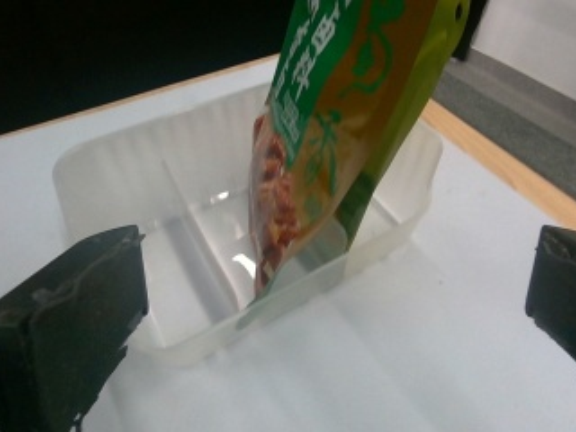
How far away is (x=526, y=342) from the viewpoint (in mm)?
264

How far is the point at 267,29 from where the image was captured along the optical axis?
134.2 centimetres

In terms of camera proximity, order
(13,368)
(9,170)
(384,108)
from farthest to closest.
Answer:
(9,170) → (384,108) → (13,368)

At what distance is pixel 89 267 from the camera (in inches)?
2.70

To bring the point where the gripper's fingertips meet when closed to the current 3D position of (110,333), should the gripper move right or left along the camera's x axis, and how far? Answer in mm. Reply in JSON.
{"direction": "left", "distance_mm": 45}

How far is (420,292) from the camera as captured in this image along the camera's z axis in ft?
0.953

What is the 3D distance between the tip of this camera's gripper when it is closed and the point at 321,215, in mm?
85

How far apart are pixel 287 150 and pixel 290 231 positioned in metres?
0.047

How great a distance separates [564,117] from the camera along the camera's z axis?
4.768 ft

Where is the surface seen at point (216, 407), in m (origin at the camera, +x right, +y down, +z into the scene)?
(-0.044, 0.119, 0.243)

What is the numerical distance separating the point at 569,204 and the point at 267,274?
12.60 inches

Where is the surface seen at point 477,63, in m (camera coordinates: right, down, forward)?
(0.829, -0.664, 1.669)

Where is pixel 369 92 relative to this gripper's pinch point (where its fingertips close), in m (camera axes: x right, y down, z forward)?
(0.021, -0.057, 0.049)

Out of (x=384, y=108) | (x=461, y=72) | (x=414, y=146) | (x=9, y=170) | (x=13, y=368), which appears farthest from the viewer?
(x=461, y=72)

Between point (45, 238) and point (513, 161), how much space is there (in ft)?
1.503

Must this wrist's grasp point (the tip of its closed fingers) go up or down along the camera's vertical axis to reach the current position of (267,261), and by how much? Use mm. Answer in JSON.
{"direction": "down", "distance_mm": 22}

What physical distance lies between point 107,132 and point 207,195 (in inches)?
6.34

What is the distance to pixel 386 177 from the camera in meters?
0.334

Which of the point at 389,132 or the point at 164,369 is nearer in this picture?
the point at 389,132

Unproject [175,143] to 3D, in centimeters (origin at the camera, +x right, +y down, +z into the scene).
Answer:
(-8.4, -5.5, 29.6)

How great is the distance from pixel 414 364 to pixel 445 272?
0.080 meters

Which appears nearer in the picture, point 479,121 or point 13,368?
point 13,368

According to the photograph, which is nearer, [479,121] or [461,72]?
[479,121]

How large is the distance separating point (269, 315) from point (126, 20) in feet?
3.691

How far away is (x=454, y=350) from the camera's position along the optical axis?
26.3 cm

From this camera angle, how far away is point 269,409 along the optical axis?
24.2cm

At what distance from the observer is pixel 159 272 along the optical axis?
0.306m
